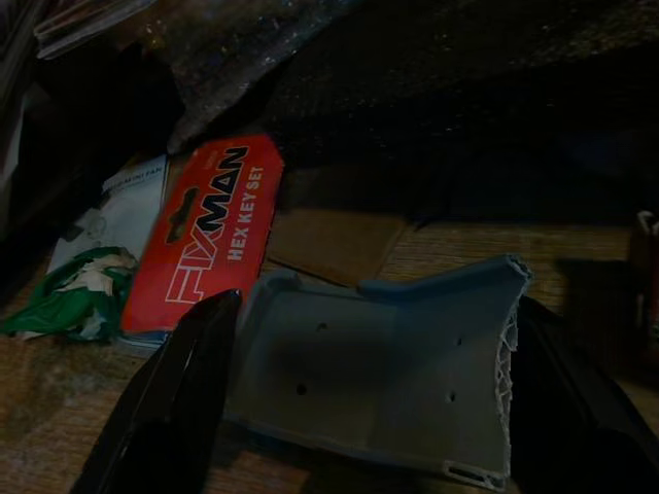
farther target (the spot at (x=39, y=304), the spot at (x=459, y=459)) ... The spot at (x=39, y=304)
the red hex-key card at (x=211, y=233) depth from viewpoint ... 167 mm
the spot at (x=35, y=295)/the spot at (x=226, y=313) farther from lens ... The spot at (x=35, y=295)
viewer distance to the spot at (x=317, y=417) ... 99 mm
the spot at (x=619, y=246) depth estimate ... 112 mm
